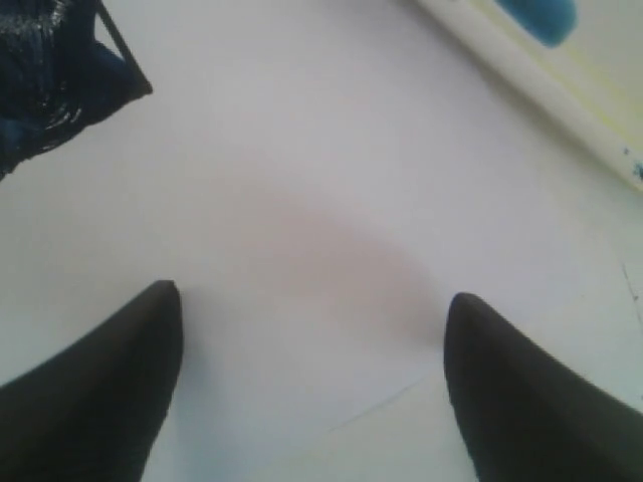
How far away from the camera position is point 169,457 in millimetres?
126

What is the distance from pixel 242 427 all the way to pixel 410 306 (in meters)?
0.053

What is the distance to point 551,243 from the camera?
13.5 centimetres

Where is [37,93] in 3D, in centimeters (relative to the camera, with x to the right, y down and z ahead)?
(-6.9, -3.1, 12.1)

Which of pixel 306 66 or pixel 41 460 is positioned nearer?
pixel 41 460

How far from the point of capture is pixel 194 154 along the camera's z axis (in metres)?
0.126

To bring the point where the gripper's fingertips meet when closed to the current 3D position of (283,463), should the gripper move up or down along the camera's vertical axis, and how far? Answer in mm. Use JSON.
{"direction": "down", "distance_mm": 31}

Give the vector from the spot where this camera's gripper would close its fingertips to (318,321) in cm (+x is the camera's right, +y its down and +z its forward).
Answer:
(0.0, -0.5, 0.9)

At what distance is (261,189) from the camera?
0.419 feet

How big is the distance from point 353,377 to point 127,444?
0.193 ft

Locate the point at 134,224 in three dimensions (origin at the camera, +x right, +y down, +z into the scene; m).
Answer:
(-0.047, 0.001, 0.125)

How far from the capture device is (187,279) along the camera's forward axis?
126mm

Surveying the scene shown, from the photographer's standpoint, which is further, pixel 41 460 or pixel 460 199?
pixel 460 199

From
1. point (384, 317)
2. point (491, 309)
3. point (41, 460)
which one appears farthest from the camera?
point (384, 317)

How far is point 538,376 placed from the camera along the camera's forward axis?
85 mm

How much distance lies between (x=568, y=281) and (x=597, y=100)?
0.048 metres

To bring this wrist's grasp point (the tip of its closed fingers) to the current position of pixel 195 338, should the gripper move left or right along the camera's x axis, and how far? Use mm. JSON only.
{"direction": "left", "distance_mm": 31}

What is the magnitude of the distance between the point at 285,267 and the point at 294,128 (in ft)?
0.119

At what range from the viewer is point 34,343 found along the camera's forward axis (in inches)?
4.82

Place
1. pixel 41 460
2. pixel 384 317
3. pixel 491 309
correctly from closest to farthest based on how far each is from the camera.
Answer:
pixel 41 460
pixel 491 309
pixel 384 317

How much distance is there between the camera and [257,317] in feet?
0.419

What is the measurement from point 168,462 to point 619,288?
128 millimetres

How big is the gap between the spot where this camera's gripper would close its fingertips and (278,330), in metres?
0.013

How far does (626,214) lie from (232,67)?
0.373 ft

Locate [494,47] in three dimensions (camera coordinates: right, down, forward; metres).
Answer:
(0.043, -0.042, 0.122)

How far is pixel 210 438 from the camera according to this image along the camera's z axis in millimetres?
127

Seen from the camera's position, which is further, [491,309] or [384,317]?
[384,317]
